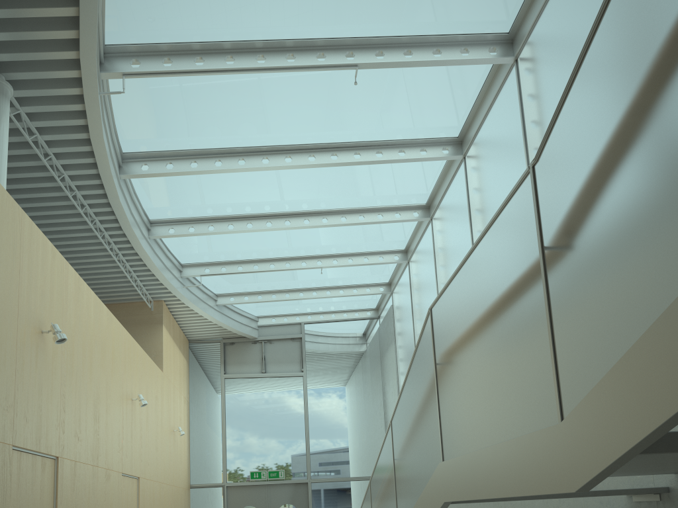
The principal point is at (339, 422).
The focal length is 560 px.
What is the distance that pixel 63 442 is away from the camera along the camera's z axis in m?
5.60

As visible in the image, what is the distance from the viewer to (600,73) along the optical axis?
5.53 feet

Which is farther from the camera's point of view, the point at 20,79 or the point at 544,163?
the point at 20,79

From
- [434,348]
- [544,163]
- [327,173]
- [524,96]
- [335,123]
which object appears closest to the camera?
[544,163]

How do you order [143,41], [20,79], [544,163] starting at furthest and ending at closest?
[143,41] → [20,79] → [544,163]

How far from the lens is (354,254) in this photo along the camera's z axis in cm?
1079

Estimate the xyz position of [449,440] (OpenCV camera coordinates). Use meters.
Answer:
(0.66, 0.11, 3.34)

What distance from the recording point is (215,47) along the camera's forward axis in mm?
5495

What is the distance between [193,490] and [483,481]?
11.3m

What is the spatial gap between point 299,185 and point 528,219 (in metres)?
6.67

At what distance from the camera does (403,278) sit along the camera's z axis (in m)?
11.4

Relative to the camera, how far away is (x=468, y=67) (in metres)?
6.20

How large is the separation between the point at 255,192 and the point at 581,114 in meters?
7.13

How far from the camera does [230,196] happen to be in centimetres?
824

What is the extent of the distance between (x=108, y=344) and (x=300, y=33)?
417 centimetres

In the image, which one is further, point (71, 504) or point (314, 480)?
point (314, 480)

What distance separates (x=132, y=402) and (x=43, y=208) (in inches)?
109

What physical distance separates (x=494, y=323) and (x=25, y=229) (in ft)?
14.3

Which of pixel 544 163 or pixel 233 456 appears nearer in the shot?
pixel 544 163

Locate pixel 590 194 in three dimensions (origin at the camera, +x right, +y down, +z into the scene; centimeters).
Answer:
(79, -71, 176)

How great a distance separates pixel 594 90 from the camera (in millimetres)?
1721

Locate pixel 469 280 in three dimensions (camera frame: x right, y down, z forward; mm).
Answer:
(672, -727, 2890)

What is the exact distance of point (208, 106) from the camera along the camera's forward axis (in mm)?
6307
